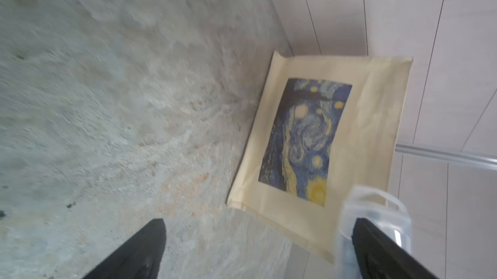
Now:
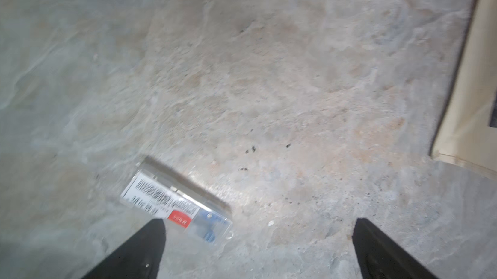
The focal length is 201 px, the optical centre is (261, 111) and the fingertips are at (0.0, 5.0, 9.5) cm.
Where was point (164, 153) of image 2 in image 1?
out of view
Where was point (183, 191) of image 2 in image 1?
out of view
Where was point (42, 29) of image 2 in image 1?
out of view
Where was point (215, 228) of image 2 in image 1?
out of view
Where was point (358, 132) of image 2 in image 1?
[166, 186]
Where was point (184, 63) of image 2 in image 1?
out of view
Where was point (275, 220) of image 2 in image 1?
out of view
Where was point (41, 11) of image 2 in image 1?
out of view
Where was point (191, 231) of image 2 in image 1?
out of view
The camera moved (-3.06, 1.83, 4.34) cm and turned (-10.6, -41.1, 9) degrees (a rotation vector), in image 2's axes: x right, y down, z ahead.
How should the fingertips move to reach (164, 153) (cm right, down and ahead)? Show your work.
Match in image 1: out of view, so can't triangulate
Estimated depth: about 21.9 cm
Right of the camera: about -10.5 cm
Down from the camera: about 4.3 cm
From the fingertips = (right, down, depth) - fingertips = (-10.5, 4.3, 21.9) - (0.0, 5.0, 9.5) = (-10.5, -0.7, 12.4) cm
Between the fingers? no
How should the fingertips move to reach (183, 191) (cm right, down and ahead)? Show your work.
Match in image 1: out of view, so can't triangulate
Estimated depth: about 21.9 cm
Right of the camera: about -8.4 cm
Down from the camera: about 8.2 cm
From the fingertips = (right, down, depth) - fingertips = (-8.4, 8.2, 21.9) - (0.0, 5.0, 9.5) = (-8.4, 3.2, 12.4) cm
Between the fingers? no
